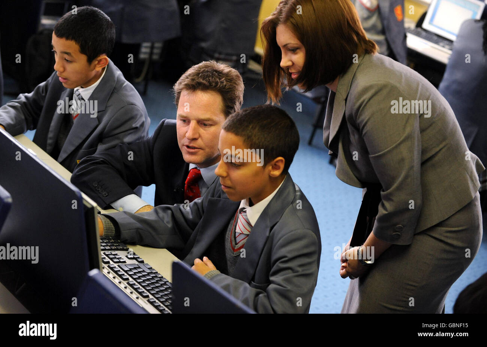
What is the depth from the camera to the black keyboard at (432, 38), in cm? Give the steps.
Edges: (407, 28), (452, 47)
Real size across the view ≈ 15.1 cm
Apparent size = √((452 - 407)² + (47 - 28)²) = 49 px
Focal length ≈ 2430 px
Distance from the camera = focal length × real size / apparent size = 2430 × 15.1 / 49 = 748.8 cm
